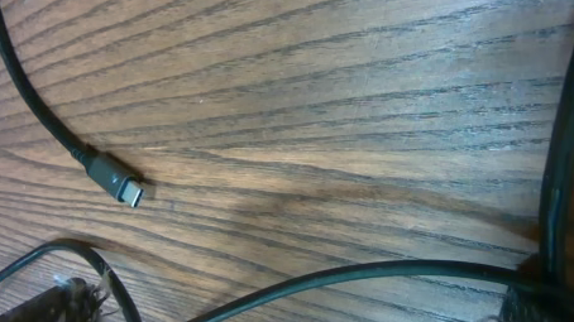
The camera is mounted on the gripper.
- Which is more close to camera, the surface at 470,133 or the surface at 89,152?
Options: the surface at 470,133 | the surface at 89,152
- the surface at 470,133
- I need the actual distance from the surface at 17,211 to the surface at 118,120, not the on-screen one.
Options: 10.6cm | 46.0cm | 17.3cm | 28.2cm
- 10.6cm
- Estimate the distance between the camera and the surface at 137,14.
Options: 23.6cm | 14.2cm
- 14.2cm
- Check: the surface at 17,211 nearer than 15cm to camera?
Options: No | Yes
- No
